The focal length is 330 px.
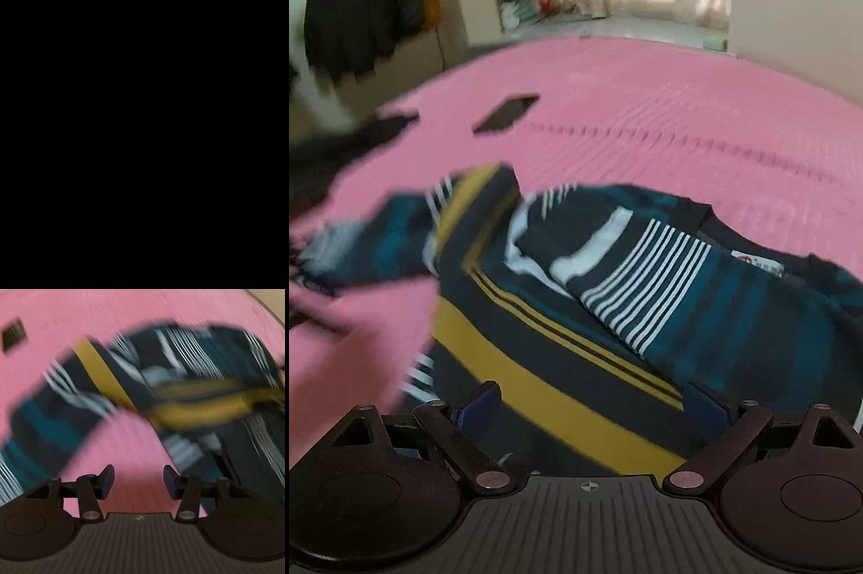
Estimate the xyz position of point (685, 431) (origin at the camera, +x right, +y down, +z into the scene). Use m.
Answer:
(0.064, 0.085, 0.170)

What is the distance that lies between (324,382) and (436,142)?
40.6cm

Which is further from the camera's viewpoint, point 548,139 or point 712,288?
point 548,139

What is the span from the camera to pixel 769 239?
9.76 inches

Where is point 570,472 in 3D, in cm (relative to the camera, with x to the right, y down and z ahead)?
(-0.4, 10.7, 16.6)

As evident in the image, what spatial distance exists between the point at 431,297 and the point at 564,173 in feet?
0.624

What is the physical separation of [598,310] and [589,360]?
37mm

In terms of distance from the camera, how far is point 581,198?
0.296 m

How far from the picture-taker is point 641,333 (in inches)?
8.26

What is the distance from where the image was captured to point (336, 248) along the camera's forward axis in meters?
0.349

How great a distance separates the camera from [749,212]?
0.884ft

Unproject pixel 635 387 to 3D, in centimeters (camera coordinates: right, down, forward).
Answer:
(3.7, 6.2, 19.1)

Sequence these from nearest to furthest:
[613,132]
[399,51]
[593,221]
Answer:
[593,221]
[613,132]
[399,51]

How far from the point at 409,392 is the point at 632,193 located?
0.258 m

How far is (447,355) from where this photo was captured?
227mm

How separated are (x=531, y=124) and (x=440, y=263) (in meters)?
0.272

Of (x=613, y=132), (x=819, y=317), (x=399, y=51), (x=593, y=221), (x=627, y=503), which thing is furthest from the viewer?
(x=399, y=51)

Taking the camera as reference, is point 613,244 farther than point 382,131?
No

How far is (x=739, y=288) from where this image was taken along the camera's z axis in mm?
218

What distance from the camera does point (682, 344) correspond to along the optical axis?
0.201 metres

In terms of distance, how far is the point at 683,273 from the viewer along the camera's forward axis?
23.4 centimetres

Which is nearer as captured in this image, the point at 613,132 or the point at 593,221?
the point at 593,221

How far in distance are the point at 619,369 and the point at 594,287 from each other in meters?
0.065
